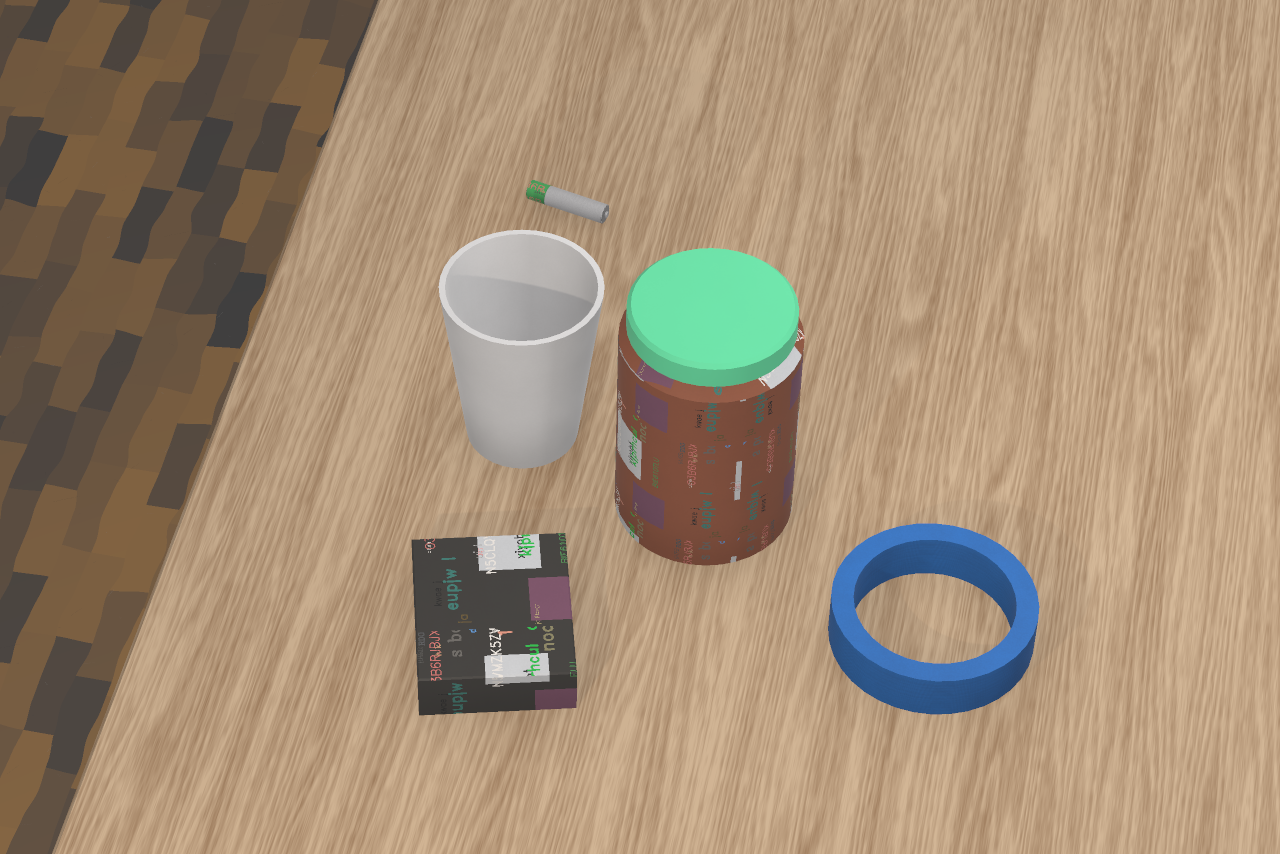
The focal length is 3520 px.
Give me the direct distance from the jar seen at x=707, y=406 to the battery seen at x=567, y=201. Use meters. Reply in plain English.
They're about 0.28 metres apart.

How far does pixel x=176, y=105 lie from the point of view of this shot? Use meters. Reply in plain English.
It's 3.30 metres away.

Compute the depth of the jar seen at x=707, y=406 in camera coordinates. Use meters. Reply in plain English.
I'd estimate 1.60 metres.

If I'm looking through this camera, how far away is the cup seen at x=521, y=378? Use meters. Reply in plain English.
1.67 metres.

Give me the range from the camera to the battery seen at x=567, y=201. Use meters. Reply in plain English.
It's about 1.85 metres away.

